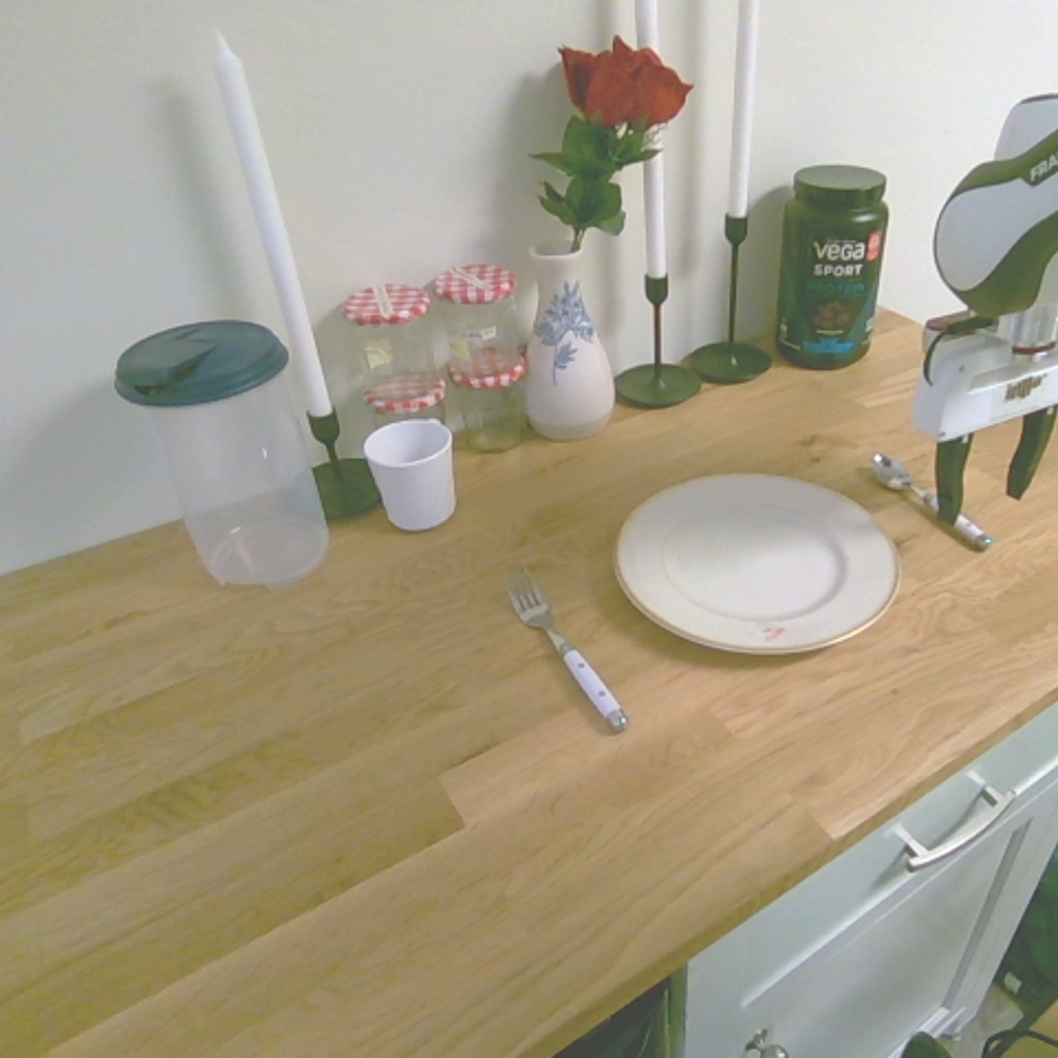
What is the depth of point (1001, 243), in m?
0.55
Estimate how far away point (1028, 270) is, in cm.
54.3
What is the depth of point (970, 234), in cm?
56.3
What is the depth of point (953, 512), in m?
0.79
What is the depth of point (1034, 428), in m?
0.79
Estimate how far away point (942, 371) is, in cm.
69.0
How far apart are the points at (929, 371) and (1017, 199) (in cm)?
18.0
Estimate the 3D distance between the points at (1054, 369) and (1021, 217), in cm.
25.7
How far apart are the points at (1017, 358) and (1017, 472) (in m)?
0.14
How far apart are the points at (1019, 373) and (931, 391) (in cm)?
9.1
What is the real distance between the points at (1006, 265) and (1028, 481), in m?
0.32
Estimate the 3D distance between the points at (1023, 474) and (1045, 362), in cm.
11.7
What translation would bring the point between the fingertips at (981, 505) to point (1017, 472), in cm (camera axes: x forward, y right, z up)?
0.4, 3.5, 3.1
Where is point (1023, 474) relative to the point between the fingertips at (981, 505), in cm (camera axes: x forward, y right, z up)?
-0.2, 3.9, 2.9
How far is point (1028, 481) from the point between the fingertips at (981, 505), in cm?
4.9
